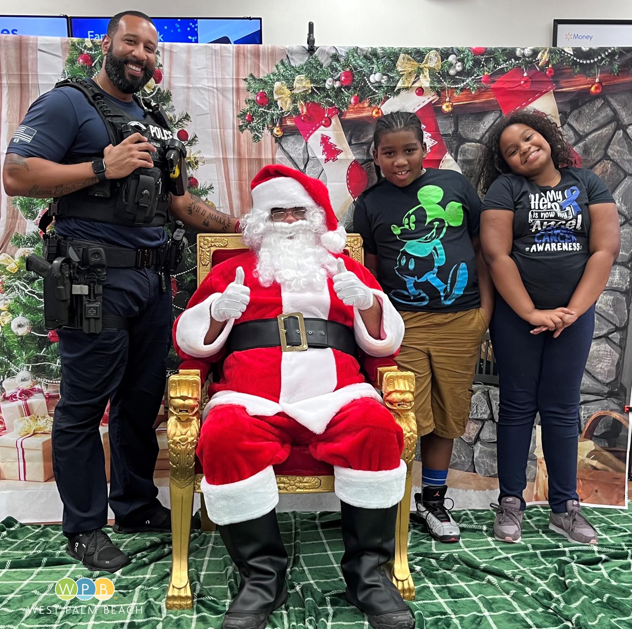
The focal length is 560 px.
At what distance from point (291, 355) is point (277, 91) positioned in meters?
1.41

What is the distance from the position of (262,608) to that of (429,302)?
1.44 meters

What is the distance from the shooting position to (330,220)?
2357mm

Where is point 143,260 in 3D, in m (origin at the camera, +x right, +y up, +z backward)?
(-0.71, 0.22, -2.28)

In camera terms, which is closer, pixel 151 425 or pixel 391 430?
pixel 391 430

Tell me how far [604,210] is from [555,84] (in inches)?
29.8

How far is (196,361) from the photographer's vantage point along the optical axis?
229 cm

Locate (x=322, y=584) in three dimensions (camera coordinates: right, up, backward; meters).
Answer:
(0.02, -1.04, -2.14)

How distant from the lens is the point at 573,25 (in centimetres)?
432

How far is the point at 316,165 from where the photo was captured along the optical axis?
2818mm

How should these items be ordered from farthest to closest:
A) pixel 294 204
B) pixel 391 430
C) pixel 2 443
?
pixel 2 443, pixel 294 204, pixel 391 430

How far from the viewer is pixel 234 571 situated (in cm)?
223

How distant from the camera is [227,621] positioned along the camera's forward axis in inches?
71.1

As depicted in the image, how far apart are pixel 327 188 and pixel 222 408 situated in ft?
4.24

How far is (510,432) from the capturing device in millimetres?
2590

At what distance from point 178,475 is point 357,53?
2.11m

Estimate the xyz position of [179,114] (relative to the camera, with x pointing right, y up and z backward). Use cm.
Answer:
(-67, 99, -275)

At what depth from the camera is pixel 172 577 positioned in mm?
2031

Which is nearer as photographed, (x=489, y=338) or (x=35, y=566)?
(x=35, y=566)

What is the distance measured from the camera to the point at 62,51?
264 cm

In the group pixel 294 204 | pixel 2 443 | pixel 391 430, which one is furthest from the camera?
pixel 2 443

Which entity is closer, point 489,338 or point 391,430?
point 391,430

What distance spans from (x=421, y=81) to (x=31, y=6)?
129 inches
